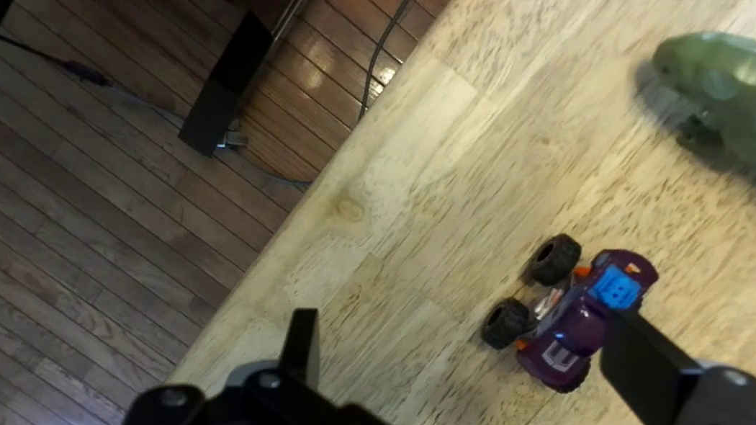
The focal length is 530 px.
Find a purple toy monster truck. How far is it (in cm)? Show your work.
Pixel: (554, 333)
Endpoints: (522, 365), (609, 250)
Size in the image = √((609 - 522)² + (365 - 250)²) = 144 px
True size ≈ 6.6 cm
Distance from the camera = focal length · true size / size in the image = 530 · 6.6 / 144 = 24.3 cm
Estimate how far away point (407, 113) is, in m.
0.266
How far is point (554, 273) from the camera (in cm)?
25.3
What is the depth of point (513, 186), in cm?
27.1
